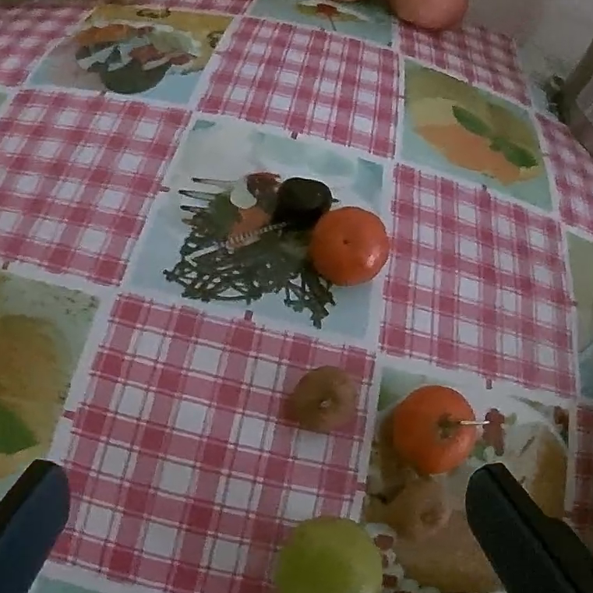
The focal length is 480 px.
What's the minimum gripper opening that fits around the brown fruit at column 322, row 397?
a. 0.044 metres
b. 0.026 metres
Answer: b
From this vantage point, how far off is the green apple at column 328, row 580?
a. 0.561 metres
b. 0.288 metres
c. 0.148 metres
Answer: c
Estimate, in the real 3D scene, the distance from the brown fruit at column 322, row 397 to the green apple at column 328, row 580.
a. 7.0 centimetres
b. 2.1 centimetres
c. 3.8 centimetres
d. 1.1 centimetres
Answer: a
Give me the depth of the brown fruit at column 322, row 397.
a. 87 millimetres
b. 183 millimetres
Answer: b
